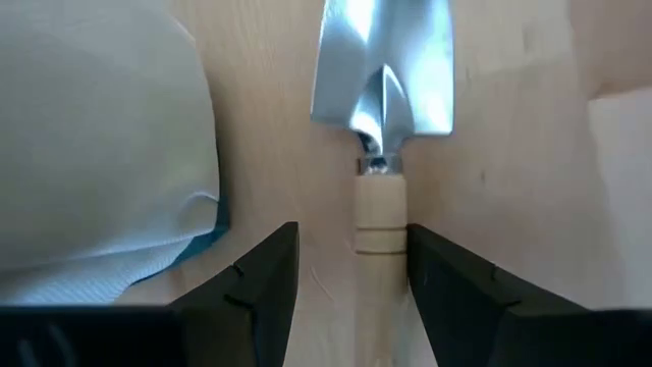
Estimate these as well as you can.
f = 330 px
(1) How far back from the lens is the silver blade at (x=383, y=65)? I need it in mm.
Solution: 103 mm
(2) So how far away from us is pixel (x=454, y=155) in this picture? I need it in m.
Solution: 0.108 m
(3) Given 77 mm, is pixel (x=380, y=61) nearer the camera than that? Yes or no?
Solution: no
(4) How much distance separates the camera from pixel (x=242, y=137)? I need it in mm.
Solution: 125 mm
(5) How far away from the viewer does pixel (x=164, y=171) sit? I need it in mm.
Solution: 89 mm
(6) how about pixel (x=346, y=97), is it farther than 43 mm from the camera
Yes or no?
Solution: yes
